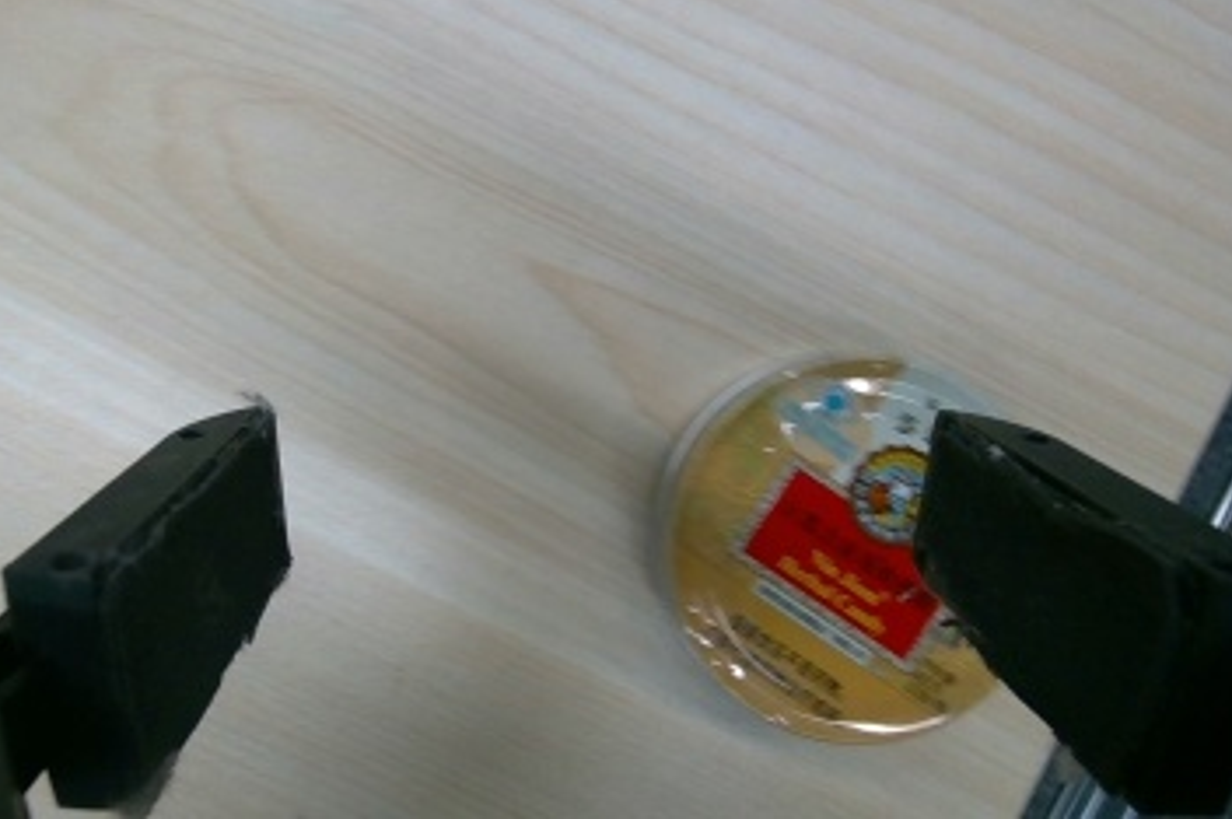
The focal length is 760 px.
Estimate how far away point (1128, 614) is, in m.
0.063
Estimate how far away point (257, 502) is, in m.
0.086
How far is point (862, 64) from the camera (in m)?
0.157
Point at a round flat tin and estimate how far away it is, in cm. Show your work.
Location: (827, 551)
Edges: (807, 361), (835, 738)
Size in the image = √((835 - 807)² + (738 - 361)²) = 378 px
Physical size ≈ 6.8 cm
Distance = focal length × physical size / size in the image = 760 × 6.8 / 378 = 13.7 cm
